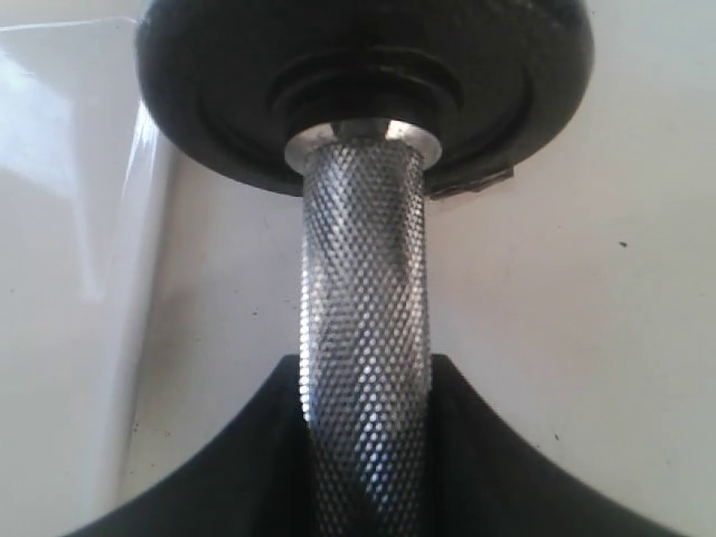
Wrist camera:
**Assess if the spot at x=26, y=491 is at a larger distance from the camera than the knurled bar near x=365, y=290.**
Yes

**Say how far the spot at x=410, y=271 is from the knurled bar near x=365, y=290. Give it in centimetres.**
~0.9 cm

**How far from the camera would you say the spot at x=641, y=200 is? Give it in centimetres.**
~15.5 cm

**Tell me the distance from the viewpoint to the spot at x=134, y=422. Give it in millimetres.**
~165 mm

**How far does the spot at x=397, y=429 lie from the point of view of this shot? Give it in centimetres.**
~8.7 cm

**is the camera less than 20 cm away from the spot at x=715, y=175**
Yes

